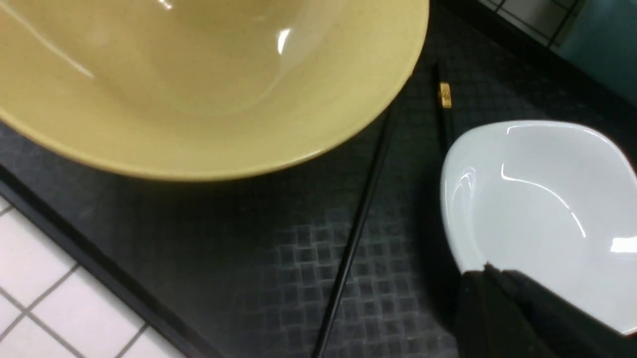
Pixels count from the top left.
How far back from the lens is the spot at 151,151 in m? The depth is 0.186 m.
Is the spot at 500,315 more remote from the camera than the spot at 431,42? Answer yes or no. No.
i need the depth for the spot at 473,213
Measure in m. Around 0.267 m.
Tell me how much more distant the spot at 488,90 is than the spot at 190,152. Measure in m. Roughly 0.127 m farther from the camera.
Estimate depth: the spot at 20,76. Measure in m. Its depth is about 0.196 m.
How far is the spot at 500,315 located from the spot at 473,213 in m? I'd say 0.193 m.
